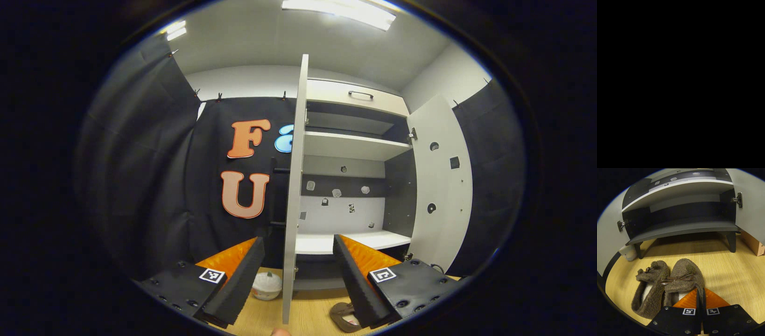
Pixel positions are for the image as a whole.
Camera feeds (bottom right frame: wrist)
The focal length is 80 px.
> Straight-line distance, the shoe cabinet near [681, 229] to the cardboard box near [753, 244]?
0.324 meters
> At what distance from the camera does the cardboard box near [753, 244] appear?
0.212 meters
> Range to pixel [691, 205]?
0.411 meters
> quick q: the shoe cabinet near [681, 229] under 0.5 meters from the cam? (Y/N)
Y
> Could you tell me how far apart pixel [667, 228] and pixel [759, 225] really are?
0.309 meters
> Depth reading at pixel [732, 245]?
0.253 meters
> Compared with pixel [667, 228], is pixel [664, 268] closer to the camera? (Y/N)
Y
